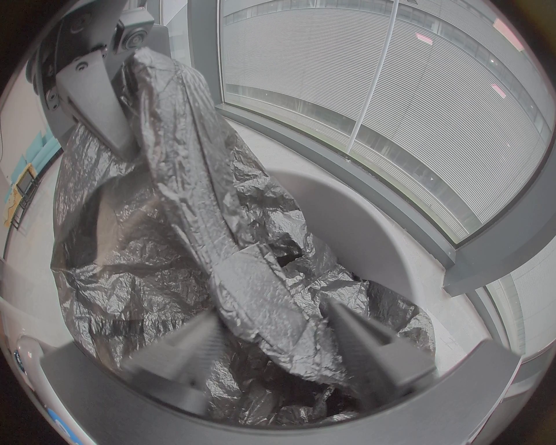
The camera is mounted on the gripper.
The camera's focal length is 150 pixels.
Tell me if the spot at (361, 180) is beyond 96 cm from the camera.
no
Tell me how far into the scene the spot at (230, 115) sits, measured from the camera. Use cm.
about 70.8 cm
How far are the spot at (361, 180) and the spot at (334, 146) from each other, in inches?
about 7.1 in
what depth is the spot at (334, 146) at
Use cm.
about 51.2 cm
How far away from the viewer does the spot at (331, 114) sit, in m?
about 0.441 m
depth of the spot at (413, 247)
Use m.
about 0.373 m
